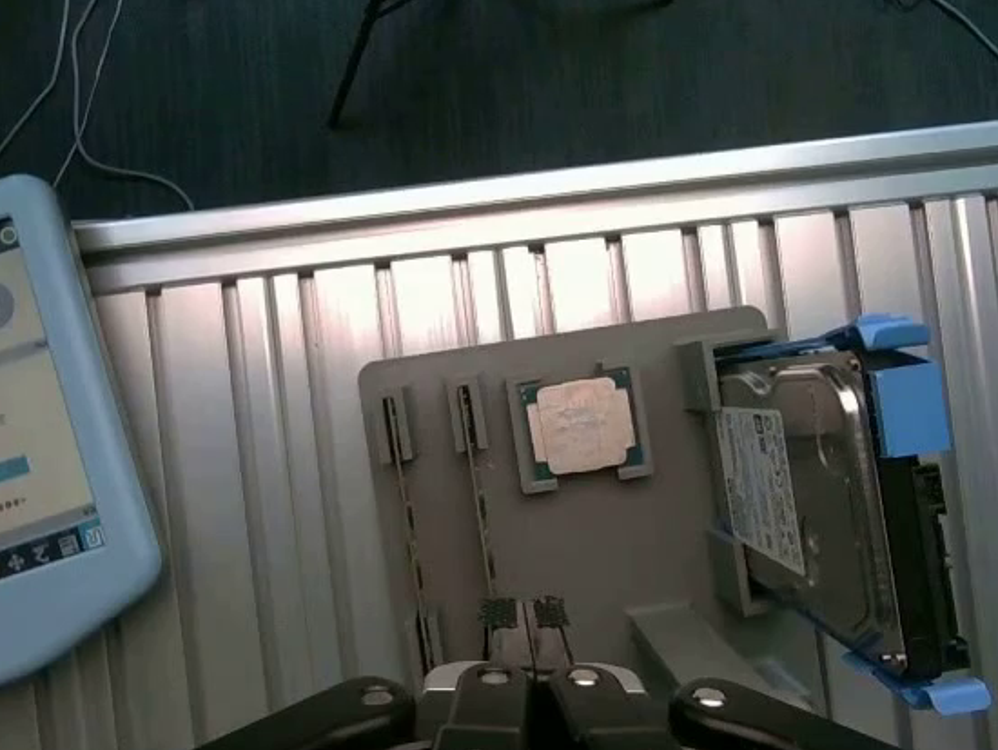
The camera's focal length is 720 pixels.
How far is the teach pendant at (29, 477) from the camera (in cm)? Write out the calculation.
Physical size ≈ 23.3 cm
Endpoints: (29, 177), (29, 672)
Size in the image = 672 - 177 = 495 px
Distance from the camera = focal length * physical size / size in the image = 720 * 23.3 / 495 = 33.9 cm
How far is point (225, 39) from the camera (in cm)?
121.4
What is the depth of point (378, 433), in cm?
33.7
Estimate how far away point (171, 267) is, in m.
0.369
